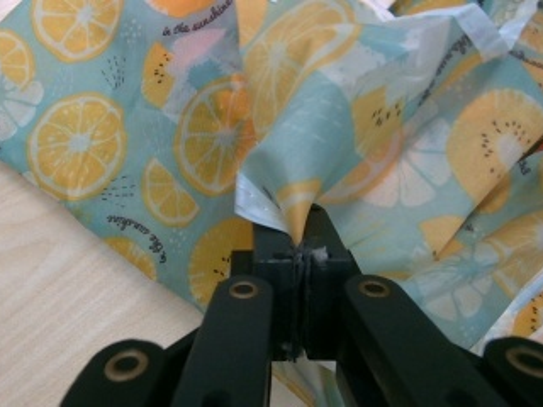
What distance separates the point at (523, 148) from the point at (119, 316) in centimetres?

22.2 cm

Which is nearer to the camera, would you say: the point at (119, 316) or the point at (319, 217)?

The point at (319, 217)

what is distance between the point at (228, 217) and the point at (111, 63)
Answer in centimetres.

11.0 cm

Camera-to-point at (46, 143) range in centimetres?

18.8 cm

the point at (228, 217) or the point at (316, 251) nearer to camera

The point at (316, 251)

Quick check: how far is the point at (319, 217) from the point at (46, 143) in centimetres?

15.8 cm

